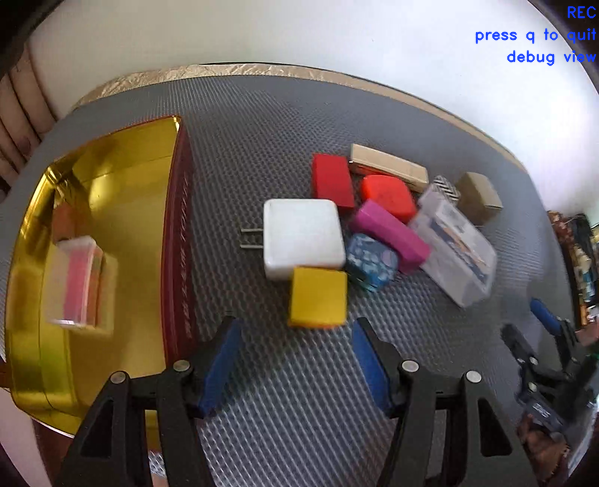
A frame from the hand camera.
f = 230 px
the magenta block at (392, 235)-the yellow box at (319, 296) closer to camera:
the yellow box
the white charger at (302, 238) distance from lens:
14.4 centimetres
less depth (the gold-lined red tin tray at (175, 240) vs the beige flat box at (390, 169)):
the gold-lined red tin tray
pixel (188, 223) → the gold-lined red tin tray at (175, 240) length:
3.9 centimetres
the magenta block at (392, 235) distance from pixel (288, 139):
15.6 centimetres
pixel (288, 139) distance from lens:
23.0 centimetres
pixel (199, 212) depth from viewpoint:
17.9 centimetres
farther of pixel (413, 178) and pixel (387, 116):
pixel (387, 116)
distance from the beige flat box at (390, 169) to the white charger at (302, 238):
12.6 centimetres
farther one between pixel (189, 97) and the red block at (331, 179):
pixel (189, 97)
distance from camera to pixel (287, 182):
20.4 centimetres
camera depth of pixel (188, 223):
16.6 centimetres
